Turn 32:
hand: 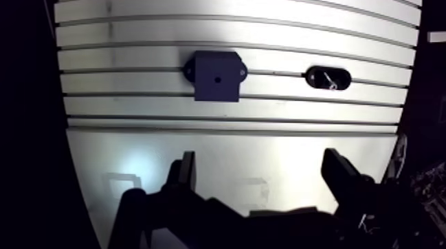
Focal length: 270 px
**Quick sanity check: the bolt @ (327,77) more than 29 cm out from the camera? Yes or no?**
Yes

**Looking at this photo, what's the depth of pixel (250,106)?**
Roughly 52.3 cm

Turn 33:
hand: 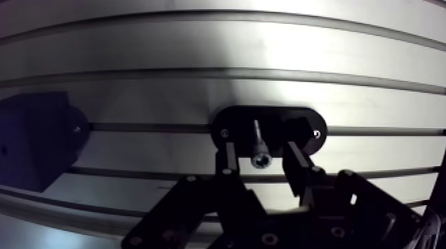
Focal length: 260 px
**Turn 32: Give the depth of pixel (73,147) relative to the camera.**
Roughly 52.0 cm

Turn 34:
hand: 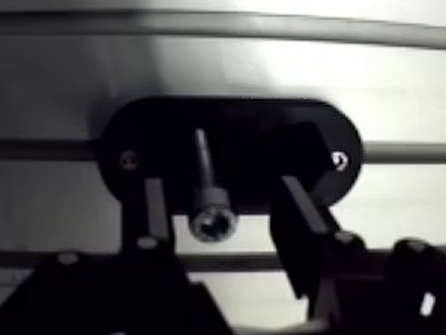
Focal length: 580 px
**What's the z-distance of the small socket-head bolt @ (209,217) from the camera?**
Roughly 18.1 cm

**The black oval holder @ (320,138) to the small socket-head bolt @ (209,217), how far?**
Roughly 5.8 cm

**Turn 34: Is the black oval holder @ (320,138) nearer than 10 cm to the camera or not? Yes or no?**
No

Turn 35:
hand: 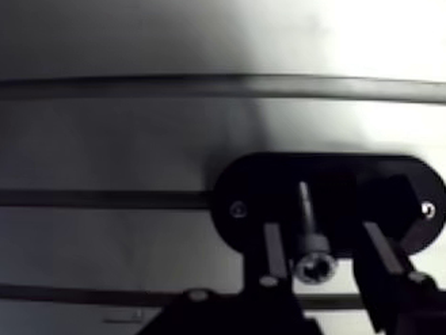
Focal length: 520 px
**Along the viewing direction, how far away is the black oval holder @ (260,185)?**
Roughly 21.2 cm

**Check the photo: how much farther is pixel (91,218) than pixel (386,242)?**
Roughly 6.9 cm

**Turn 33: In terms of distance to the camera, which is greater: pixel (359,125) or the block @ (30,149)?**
Pixel (359,125)

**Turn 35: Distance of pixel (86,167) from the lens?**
Roughly 22.2 cm

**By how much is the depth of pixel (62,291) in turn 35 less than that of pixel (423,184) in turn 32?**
154.7 cm

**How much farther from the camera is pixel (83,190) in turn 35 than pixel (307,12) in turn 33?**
3.0 cm

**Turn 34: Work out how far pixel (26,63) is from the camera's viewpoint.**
Roughly 20.4 cm

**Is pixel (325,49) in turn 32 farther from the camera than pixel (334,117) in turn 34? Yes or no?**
Yes

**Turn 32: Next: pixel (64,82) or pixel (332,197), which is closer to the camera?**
Pixel (64,82)

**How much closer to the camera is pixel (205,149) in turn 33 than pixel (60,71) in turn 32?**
22.7 cm

